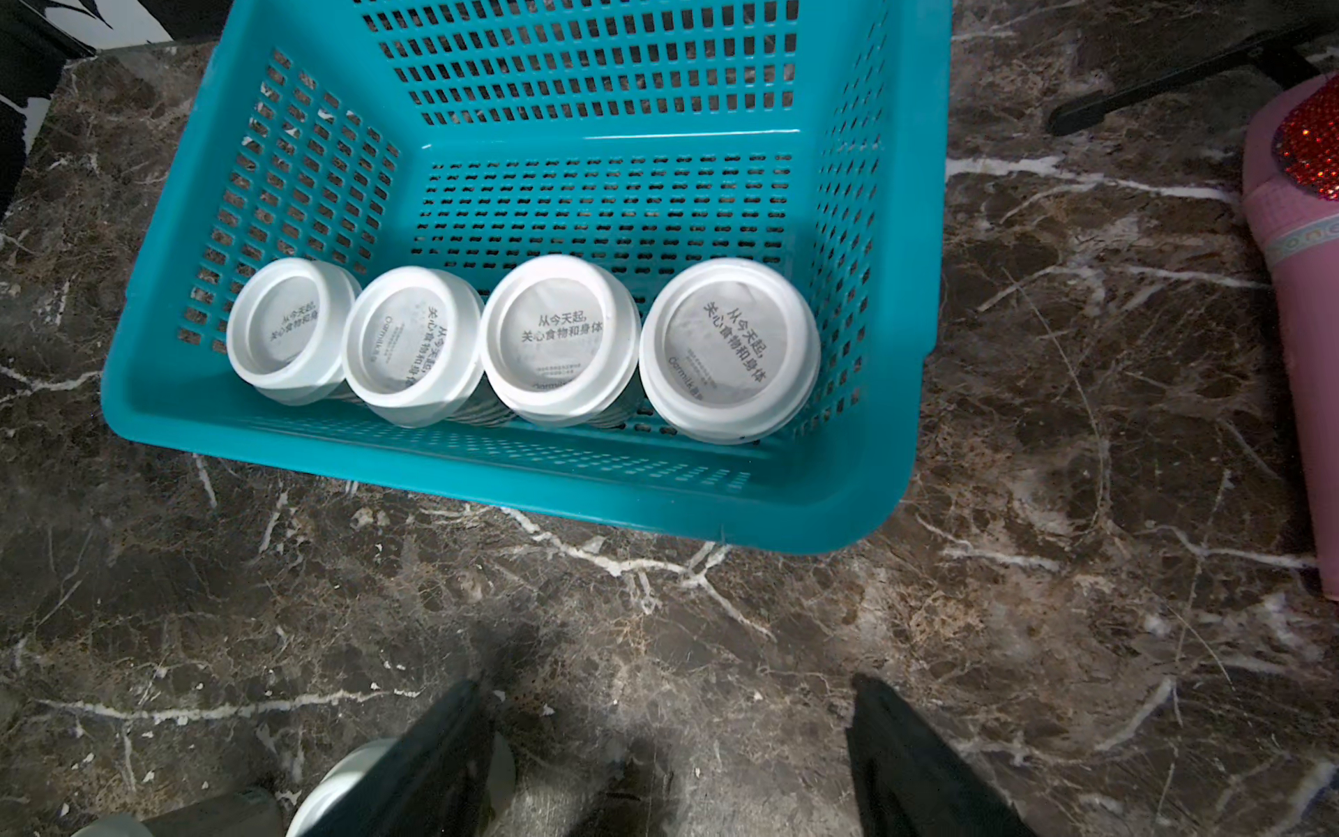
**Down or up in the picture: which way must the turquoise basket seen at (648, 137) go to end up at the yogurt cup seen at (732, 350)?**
down

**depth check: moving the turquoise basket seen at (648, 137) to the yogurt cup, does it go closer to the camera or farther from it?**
closer

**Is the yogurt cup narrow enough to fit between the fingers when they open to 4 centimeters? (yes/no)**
no

